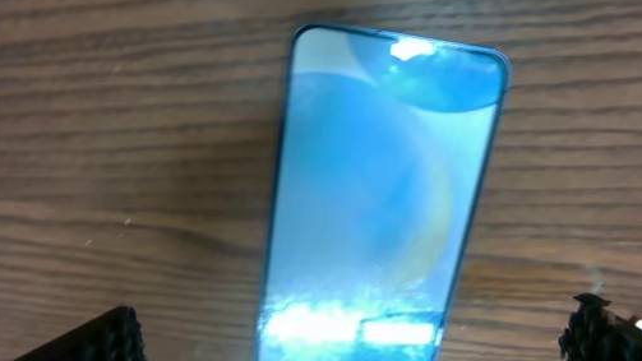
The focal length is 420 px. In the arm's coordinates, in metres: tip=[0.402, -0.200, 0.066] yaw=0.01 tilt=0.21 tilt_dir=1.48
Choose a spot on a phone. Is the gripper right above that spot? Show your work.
Phone: at (393, 101)
Going straight down, the gripper lands at: (336, 230)
Gap right in the picture ≈ 0.019 m
Gap up in the picture ≈ 0.049 m
Picture right, in the arm's axes = (cos(yaw), sin(yaw)) = (cos(0.01), sin(0.01)) = (1.000, 0.010)
Picture up, in the arm's axes = (-sin(yaw), cos(yaw)) = (-0.010, 1.000)
Move = gap right × picture right + gap up × picture up = 0.019 × (1.000, 0.010) + 0.049 × (-0.010, 1.000) = (0.019, 0.049) m
Goal = tip + move = (0.402, -0.200) + (0.019, 0.049) = (0.421, -0.151) m
Length of the move = √(0.019² + 0.049²) = 0.053 m
Lined up (within 0.02 m)? 0.053 ≥ 0.02, so no
